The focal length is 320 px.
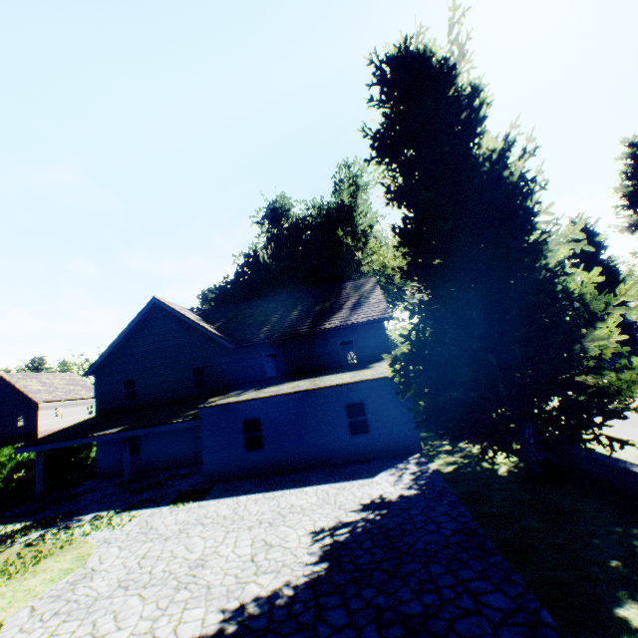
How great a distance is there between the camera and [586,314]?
7531mm

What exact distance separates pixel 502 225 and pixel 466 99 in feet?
16.6

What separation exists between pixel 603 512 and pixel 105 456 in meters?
25.3

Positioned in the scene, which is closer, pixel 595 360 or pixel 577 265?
pixel 595 360

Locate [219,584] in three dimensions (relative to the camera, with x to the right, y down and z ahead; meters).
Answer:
(-2.02, 5.42, 6.51)

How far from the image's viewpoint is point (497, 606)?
4.75m

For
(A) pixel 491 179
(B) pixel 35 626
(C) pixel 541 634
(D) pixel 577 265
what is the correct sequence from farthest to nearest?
(D) pixel 577 265 > (A) pixel 491 179 > (B) pixel 35 626 > (C) pixel 541 634

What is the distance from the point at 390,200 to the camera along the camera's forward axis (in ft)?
35.4

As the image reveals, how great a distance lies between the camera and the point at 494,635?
4270 mm

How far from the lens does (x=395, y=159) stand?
1130 centimetres

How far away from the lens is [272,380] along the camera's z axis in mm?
19328

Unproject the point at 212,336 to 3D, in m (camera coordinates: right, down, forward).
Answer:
(-7.05, 1.16, 21.17)

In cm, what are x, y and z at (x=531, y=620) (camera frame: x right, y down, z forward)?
(294, 417, 441)

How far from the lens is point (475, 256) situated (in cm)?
964

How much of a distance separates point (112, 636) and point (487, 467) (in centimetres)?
1062

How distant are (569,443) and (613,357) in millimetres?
38707

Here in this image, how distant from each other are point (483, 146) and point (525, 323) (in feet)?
17.9

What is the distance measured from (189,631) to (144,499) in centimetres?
1006

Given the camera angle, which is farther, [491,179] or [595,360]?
[595,360]

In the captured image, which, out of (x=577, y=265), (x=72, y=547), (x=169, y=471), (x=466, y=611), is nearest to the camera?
(x=466, y=611)

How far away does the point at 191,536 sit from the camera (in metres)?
9.09

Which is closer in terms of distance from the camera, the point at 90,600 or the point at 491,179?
the point at 90,600

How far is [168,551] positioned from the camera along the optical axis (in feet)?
27.5
